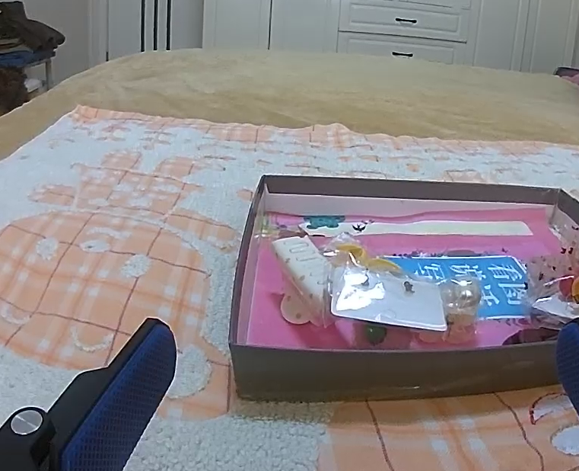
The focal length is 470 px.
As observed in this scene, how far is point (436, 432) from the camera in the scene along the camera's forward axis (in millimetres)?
216

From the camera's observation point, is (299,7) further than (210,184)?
Yes

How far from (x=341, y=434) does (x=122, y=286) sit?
18.5 cm

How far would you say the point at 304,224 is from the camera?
41.6 cm

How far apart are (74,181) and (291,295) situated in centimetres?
30.2

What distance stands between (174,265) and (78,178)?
8.48 inches

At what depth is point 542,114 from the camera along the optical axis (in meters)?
0.94

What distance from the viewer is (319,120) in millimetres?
733

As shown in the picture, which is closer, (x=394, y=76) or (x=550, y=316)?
(x=550, y=316)

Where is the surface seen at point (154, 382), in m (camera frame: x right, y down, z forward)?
(-0.031, 0.033, 0.099)

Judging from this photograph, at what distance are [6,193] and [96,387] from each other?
1.453 ft

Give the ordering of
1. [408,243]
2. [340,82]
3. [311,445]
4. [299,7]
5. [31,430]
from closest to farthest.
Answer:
[31,430]
[311,445]
[408,243]
[340,82]
[299,7]

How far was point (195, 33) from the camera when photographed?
2.97 metres

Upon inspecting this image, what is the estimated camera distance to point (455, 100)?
99.3 centimetres

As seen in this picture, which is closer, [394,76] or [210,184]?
[210,184]

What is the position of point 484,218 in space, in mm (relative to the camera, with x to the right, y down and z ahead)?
(187, -15, 426)

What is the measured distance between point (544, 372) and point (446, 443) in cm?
7.6

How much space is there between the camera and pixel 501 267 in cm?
35.0

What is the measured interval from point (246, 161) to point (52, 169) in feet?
0.77

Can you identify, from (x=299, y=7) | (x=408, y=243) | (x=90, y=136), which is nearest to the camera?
(x=408, y=243)

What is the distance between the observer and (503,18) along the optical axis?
2.41m

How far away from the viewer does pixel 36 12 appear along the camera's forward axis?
7.323 ft

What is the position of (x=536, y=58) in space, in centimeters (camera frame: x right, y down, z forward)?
(152.9, -110.8, 250.2)
